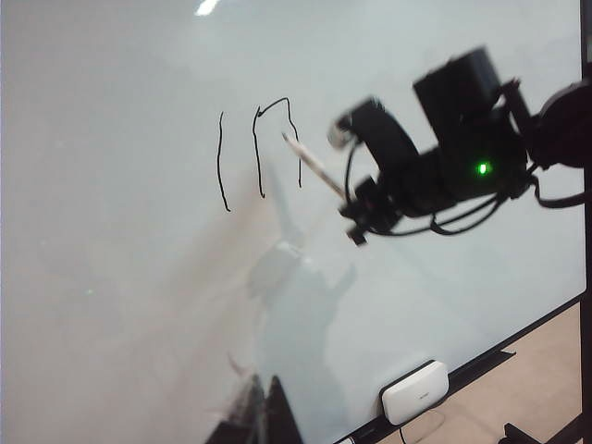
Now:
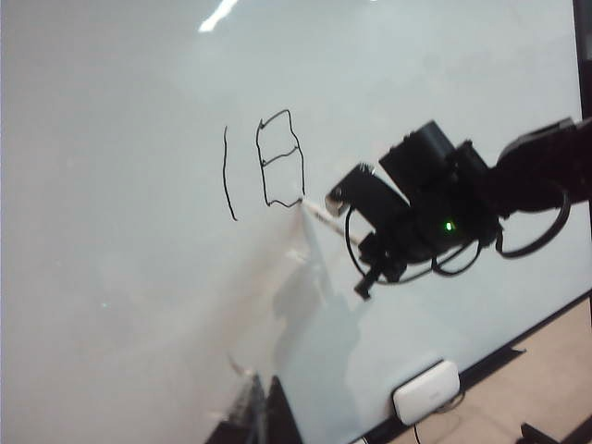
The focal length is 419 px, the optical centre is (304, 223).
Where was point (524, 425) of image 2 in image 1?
[507, 426]
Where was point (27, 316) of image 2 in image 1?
[6, 302]
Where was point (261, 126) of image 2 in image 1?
[258, 113]
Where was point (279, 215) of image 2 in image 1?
[273, 208]
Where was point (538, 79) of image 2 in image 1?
[542, 79]
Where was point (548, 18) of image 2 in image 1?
[555, 18]
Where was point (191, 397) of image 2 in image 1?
[175, 390]
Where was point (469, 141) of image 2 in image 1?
moved
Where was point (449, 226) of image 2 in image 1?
moved
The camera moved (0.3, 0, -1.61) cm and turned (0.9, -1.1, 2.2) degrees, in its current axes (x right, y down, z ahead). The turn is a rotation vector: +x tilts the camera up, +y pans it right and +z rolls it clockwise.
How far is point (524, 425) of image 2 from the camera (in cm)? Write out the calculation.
In image 1: (507, 426)
Lens distortion: small
Corrected for the turn = (507, 426) rotated by (-0.9, 1.1, -2.2) degrees = (527, 428)
Disparity in x = 527 - 524 = 3 px, too small to triangulate
Depth: about 130.4 cm
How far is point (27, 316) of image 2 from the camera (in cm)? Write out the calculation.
In image 1: (6, 302)
Lens distortion: small
Corrected for the turn = (6, 302) rotated by (-0.9, 1.1, -2.2) degrees = (20, 319)
Disparity in x = 20 - 27 = -7 px, too small to triangulate
Depth: about 45.5 cm
